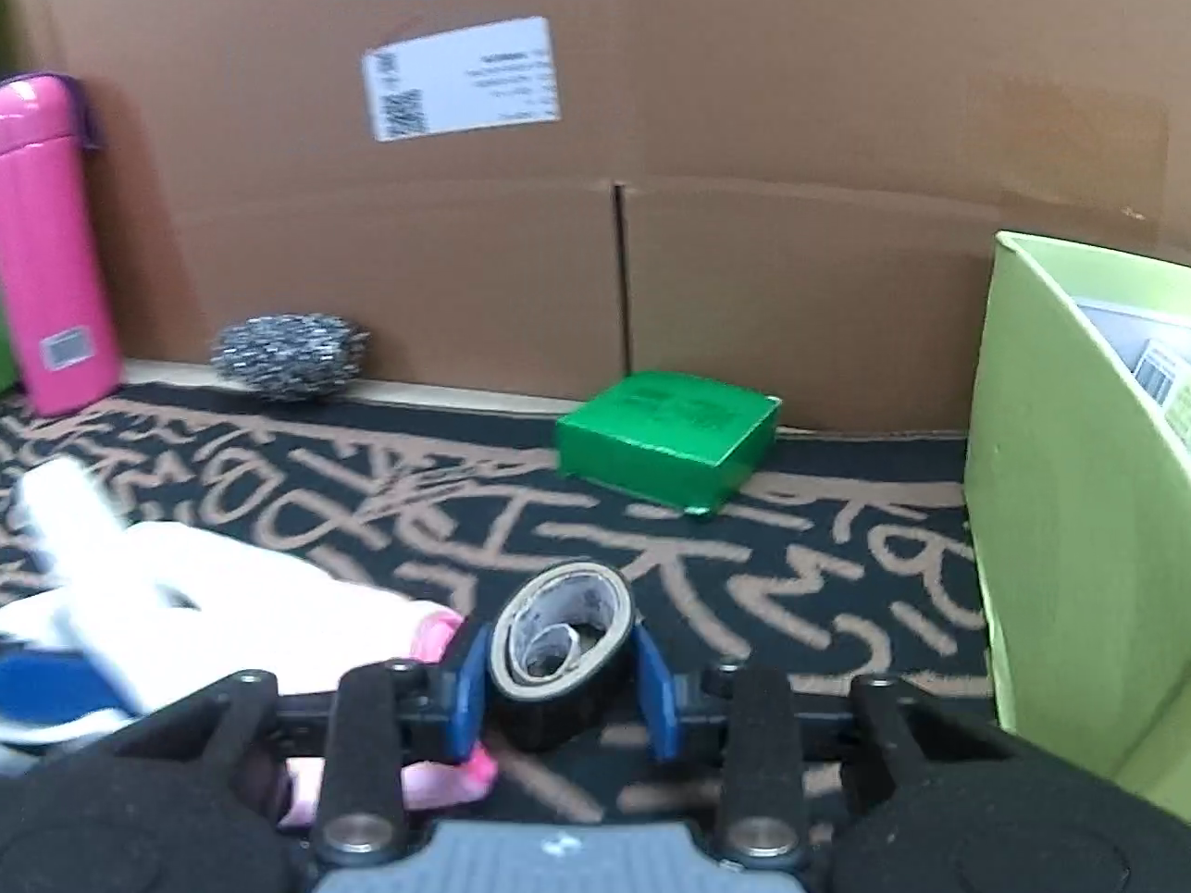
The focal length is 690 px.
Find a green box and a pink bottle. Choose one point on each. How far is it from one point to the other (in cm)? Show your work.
Green box: at (677, 441), depth ≈ 22.3 cm
Pink bottle: at (35, 132), depth ≈ 25.2 cm
Gap in the image plane ≈ 36.5 cm
Depth gap = 25.2 − 22.3 = 2.9 cm
Straight-line distance = √(gap in the image plane² + depth gap²) = √(36.5² + 2.9²) = 36.6 cm
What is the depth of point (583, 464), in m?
0.24
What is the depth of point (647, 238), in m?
0.23
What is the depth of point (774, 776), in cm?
6.7
